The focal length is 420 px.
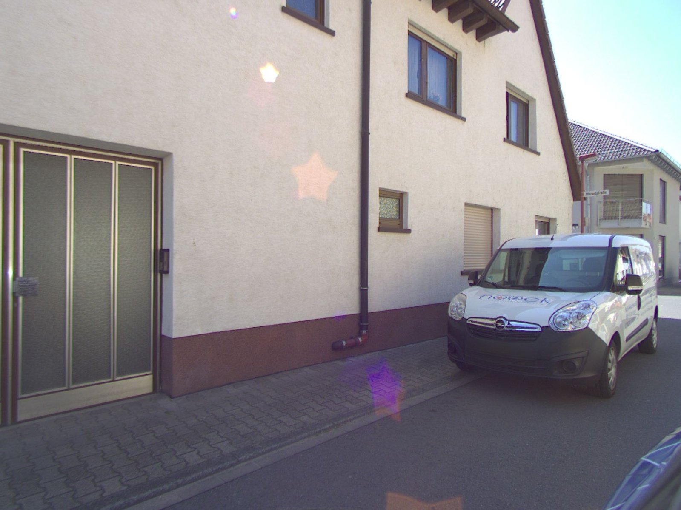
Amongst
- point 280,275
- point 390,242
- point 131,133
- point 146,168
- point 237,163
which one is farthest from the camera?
point 390,242

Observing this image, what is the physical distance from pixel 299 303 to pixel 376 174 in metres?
2.37

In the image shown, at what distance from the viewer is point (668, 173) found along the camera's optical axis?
23308 mm

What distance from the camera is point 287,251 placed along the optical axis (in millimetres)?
5340

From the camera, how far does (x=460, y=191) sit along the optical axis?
835cm

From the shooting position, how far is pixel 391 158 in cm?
681

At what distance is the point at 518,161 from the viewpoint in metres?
10.1

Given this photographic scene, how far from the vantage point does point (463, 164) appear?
8355 millimetres

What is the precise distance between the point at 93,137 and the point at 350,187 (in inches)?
135

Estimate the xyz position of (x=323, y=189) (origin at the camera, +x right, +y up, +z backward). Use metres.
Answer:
(-0.24, 0.87, -5.79)

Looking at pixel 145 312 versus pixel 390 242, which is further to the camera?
pixel 390 242

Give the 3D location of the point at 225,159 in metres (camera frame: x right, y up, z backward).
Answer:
(-1.31, 1.05, -4.71)

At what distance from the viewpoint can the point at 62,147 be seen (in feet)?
12.5

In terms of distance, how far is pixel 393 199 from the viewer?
24.0 ft

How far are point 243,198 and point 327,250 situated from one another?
4.79ft

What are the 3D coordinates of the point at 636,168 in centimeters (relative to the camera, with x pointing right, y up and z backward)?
(1433, 404, -2143)

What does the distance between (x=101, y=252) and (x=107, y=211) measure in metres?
0.41

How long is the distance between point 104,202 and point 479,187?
7.11 metres

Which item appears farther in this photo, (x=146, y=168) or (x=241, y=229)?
(x=241, y=229)

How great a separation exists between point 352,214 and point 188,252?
8.57ft

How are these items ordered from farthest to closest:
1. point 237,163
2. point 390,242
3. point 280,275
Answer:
point 390,242
point 280,275
point 237,163

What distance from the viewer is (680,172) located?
78.4 feet

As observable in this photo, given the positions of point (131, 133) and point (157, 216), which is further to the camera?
point (157, 216)
